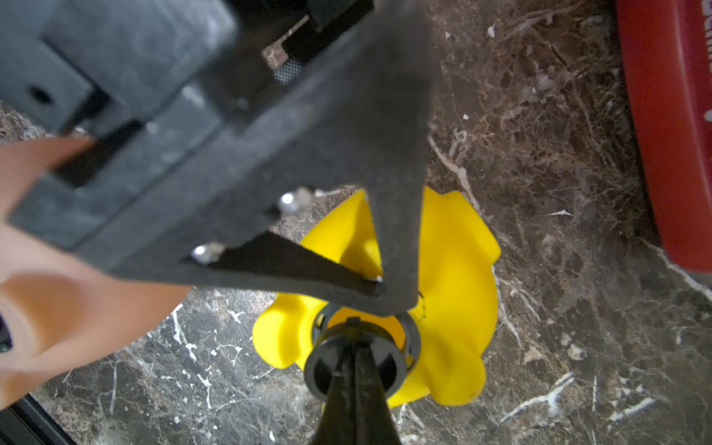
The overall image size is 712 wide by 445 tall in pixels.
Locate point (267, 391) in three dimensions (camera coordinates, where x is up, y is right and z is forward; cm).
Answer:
(-13.5, -7.5, 21.2)

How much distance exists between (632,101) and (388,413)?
9.45 inches

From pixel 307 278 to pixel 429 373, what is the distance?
7.2 cm

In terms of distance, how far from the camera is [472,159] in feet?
0.619

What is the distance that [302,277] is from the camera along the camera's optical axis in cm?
6.7

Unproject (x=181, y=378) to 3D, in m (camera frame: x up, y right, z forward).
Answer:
(-0.124, -0.147, 0.211)

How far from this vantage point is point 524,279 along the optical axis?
0.654 ft

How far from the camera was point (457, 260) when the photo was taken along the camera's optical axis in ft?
0.328

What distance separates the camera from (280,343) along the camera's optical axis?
0.103m

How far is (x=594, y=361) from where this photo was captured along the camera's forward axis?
20.7 centimetres

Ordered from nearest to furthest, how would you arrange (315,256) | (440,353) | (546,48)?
(315,256) → (440,353) → (546,48)

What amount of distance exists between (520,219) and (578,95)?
0.093 meters

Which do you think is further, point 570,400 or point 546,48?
point 570,400

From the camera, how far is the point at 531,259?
0.198 metres

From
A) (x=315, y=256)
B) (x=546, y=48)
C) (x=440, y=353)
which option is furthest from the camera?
(x=546, y=48)

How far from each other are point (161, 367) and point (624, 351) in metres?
0.388

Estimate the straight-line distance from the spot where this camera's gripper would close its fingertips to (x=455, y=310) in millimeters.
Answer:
43

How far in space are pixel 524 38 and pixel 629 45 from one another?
2.41 inches

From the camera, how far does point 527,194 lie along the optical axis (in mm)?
192

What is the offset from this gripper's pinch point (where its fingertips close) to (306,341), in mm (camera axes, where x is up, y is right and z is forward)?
(1, -22, 14)

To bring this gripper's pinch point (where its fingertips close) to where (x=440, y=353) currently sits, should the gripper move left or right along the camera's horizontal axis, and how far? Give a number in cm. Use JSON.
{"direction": "right", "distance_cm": 3.4}

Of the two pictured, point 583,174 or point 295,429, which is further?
point 295,429

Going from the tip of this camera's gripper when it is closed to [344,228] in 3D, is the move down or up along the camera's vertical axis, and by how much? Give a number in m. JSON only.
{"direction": "up", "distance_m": 0.048}

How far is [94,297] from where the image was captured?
0.340ft

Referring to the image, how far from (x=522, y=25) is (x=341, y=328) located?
0.226m

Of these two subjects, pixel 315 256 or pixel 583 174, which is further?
pixel 583 174

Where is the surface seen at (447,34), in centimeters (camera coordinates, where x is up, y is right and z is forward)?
(12.5, 6.7, 17.9)
